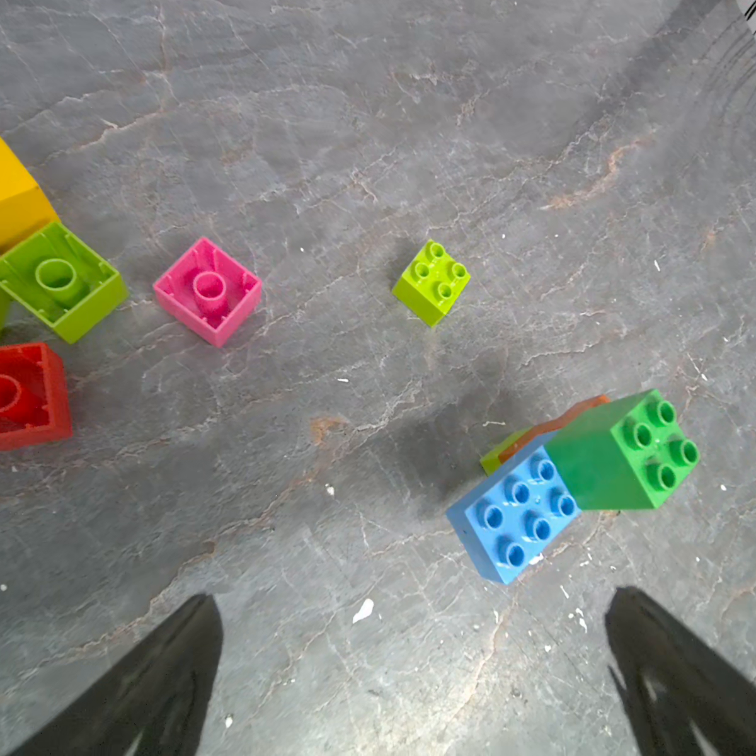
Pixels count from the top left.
Left/right direction to push the green square lego brick at (x=55, y=276) to the blue brick at (x=509, y=518): right.
camera-frame move from the blue brick at (x=509, y=518) to the pink brick at (x=210, y=292): 133 millimetres to the left, 91 millimetres up and 25 millimetres forward
Along the image's vertical axis, the green square lego brick at (x=55, y=276) is displaced from the blue brick at (x=509, y=518) in this direction: up.
